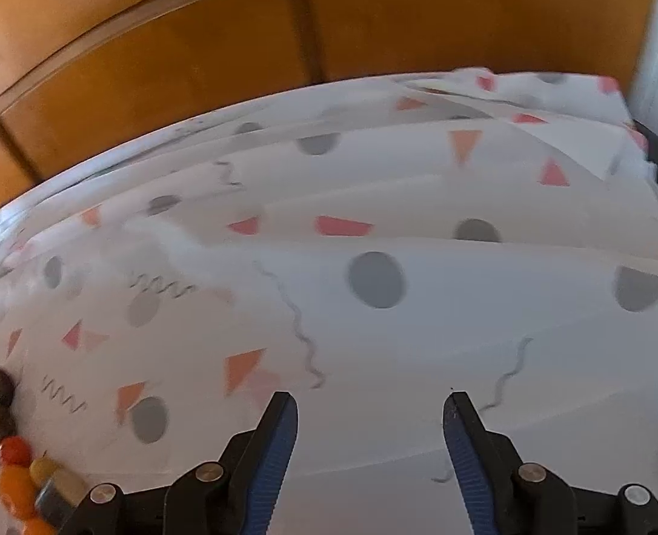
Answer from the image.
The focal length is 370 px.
distance from camera to pixel (x=319, y=395)? -> about 18.9cm
distance camera pixel (x=60, y=256) -> about 29.4cm
Could you check if pixel (x=252, y=191) is closer to the camera than 20cm? -> nope
How far does pixel (x=589, y=38) lie from the point of view of this shot? -> about 27.7cm
How far back from the lens is pixel (x=551, y=296)? -> about 15.6cm
Which lies at the greater depth: pixel (x=445, y=297) or pixel (x=574, y=199)? -> pixel (x=574, y=199)
